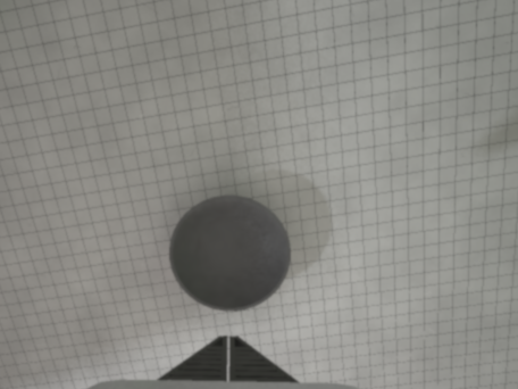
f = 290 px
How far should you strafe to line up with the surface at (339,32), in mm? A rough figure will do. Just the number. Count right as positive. +87
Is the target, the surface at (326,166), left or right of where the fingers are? right
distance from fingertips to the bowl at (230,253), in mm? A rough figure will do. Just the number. 134
